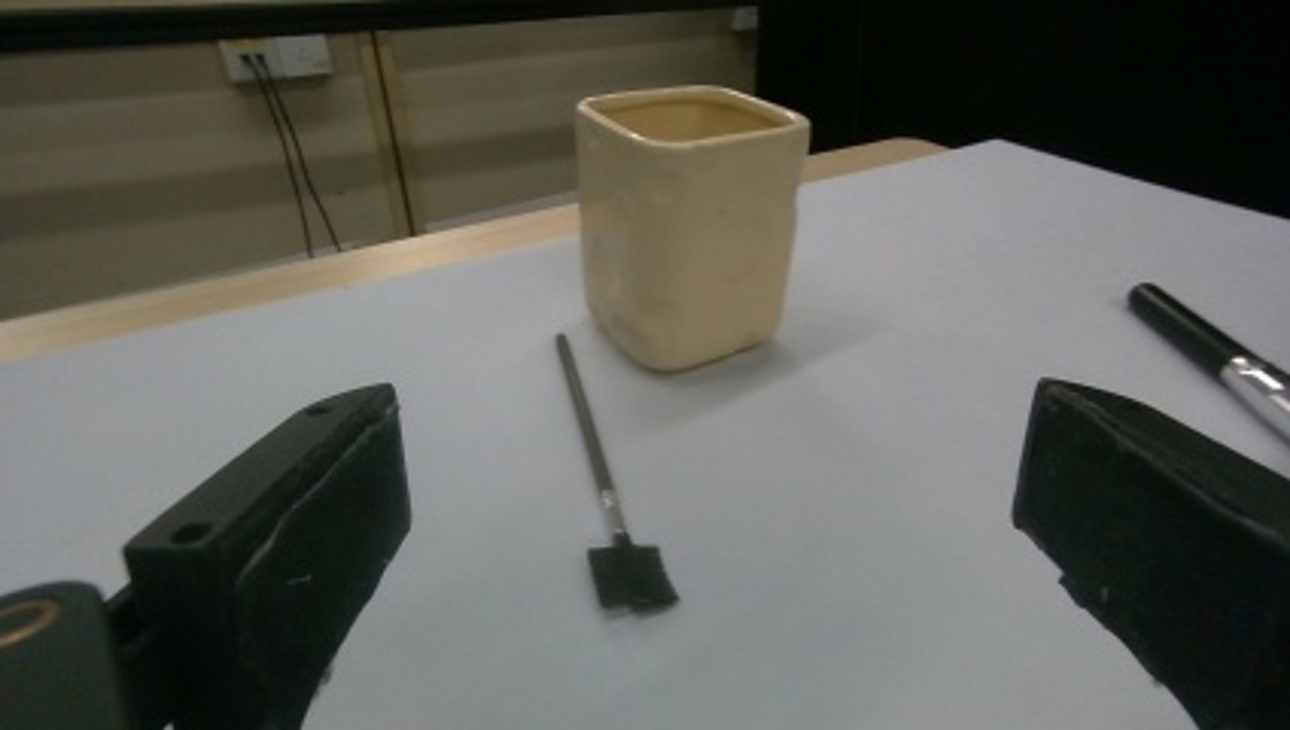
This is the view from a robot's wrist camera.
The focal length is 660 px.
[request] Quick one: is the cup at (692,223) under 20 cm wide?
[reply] Yes
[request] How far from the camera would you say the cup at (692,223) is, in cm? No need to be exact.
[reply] It's 26 cm away.
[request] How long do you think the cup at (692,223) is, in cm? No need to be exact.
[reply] Around 14 cm, longest side.
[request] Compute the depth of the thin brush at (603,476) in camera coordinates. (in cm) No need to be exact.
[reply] It's roughly 25 cm from the lens.
